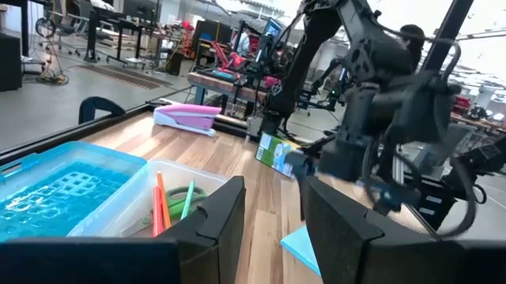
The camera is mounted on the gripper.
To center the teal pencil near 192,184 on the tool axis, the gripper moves 11.1 cm to the left and 14.7 cm down.
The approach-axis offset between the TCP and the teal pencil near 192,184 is 27.0 cm.
